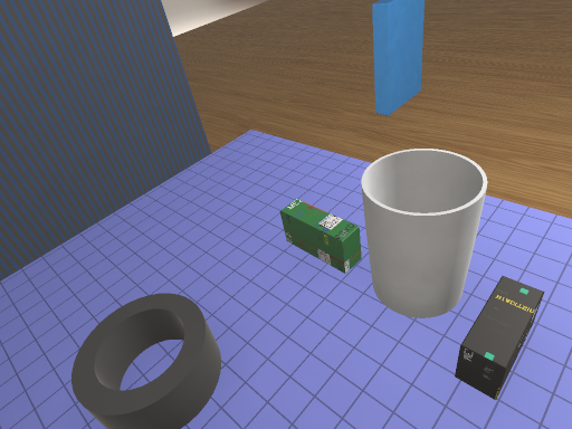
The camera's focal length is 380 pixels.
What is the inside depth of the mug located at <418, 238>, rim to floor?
5 inches
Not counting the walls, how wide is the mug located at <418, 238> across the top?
3 inches
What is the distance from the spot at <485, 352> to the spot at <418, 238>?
4 inches
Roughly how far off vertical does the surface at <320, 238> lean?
1 deg
